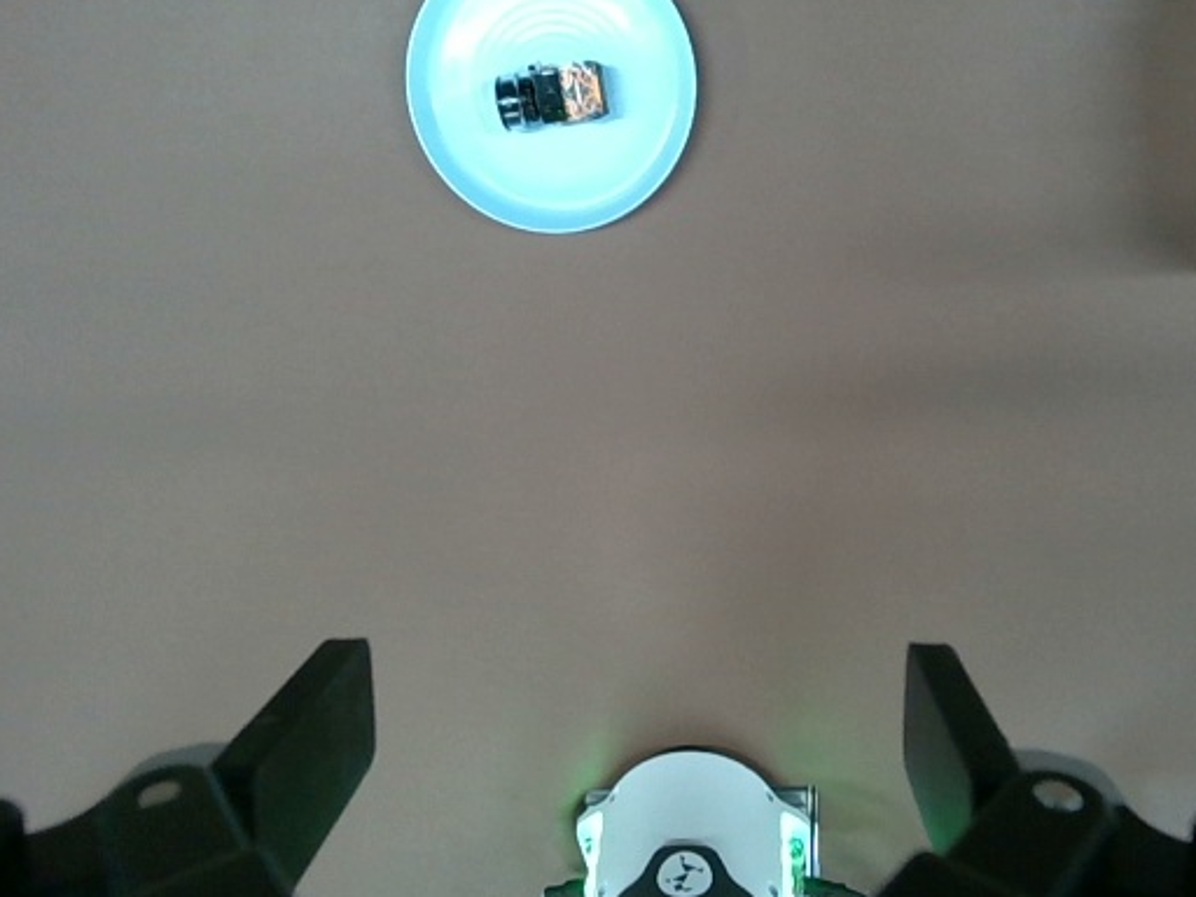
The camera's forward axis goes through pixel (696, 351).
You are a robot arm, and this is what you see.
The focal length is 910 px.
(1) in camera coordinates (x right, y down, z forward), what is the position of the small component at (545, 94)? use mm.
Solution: -94, -159, 560
